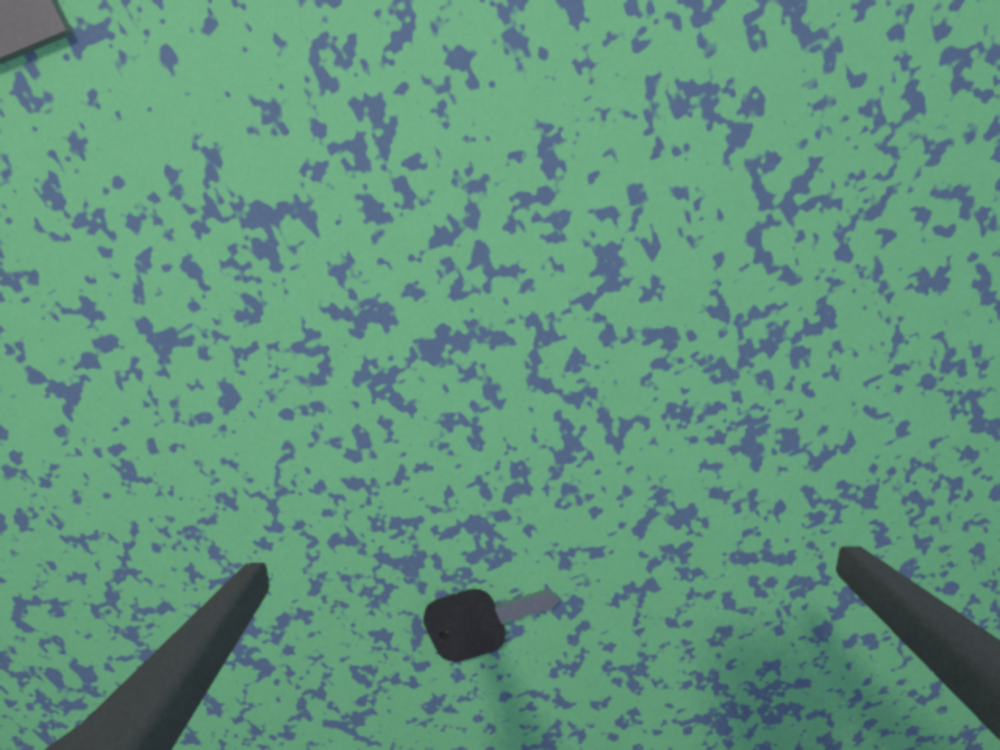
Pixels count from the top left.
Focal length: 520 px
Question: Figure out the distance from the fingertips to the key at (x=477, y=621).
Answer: Looks like 4.4 in.

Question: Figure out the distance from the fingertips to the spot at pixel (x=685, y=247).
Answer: Looks like 4.3 in.

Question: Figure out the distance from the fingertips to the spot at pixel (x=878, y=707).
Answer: Looks like 8.2 in.

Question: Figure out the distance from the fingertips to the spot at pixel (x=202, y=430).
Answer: Looks like 5.4 in.

